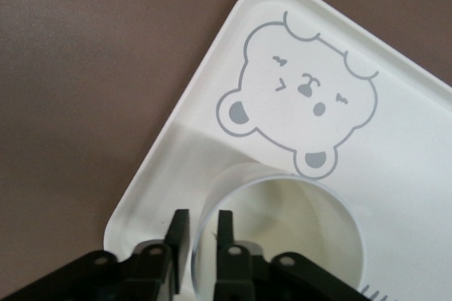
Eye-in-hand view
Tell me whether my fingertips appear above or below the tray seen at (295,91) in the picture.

below

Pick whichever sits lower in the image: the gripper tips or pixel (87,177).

the gripper tips

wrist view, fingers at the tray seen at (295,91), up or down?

up

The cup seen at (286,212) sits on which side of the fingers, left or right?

right

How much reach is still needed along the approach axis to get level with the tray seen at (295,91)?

5.5 cm

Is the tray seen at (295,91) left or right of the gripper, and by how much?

6.0 cm right

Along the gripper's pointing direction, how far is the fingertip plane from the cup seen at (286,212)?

4.1 cm

